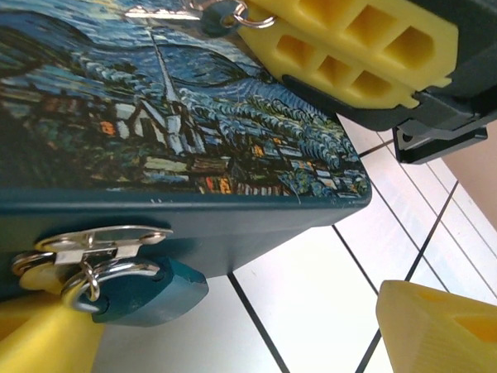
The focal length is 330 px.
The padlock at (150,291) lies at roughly 3.2 inches from the camera.
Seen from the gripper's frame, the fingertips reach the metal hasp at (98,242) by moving 1.0 inches left, 1.4 inches up and 0.9 inches back.
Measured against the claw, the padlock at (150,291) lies left.
